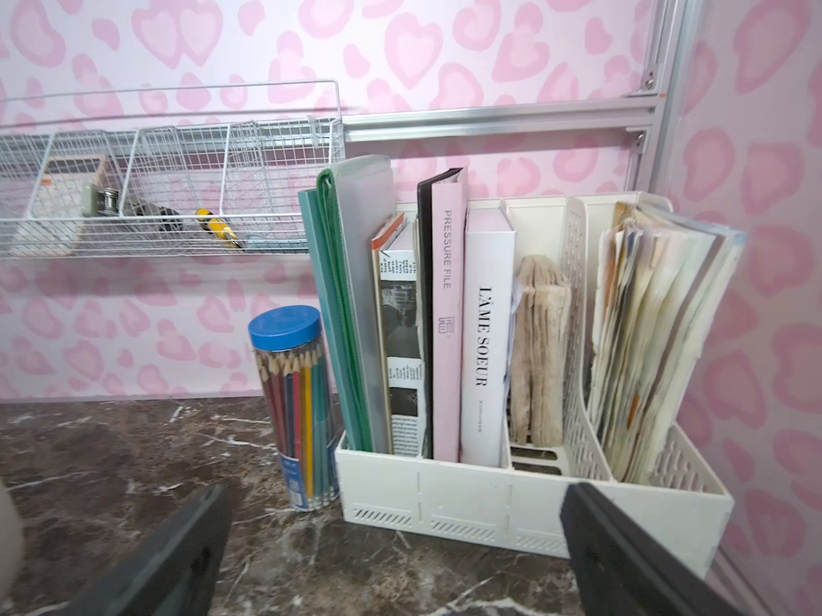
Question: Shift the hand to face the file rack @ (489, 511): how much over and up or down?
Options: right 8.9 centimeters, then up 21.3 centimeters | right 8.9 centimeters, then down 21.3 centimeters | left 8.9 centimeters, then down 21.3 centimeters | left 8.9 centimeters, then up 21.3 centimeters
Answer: right 8.9 centimeters, then down 21.3 centimeters

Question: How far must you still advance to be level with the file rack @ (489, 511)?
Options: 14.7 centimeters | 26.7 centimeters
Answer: 14.7 centimeters

